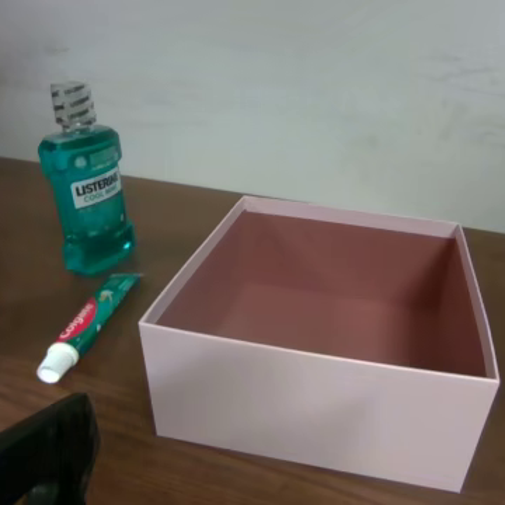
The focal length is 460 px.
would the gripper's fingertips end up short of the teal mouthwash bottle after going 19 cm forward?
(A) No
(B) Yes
(B)
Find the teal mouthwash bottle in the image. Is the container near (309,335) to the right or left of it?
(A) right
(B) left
(A)
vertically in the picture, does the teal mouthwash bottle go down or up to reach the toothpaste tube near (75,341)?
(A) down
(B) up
(A)
